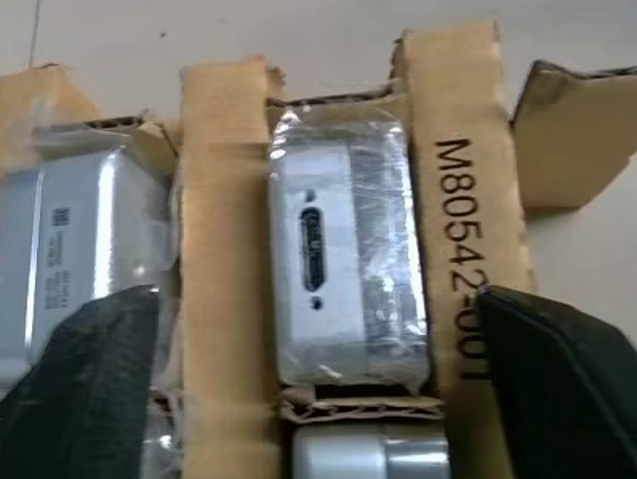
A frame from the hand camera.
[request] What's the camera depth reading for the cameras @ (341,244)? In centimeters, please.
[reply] approximately 10 centimeters
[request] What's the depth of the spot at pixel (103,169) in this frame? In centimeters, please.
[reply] approximately 10 centimeters
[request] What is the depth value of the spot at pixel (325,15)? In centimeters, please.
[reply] approximately 16 centimeters
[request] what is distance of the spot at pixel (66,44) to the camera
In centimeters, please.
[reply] approximately 17 centimeters
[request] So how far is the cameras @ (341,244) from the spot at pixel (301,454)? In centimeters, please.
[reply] approximately 3 centimeters
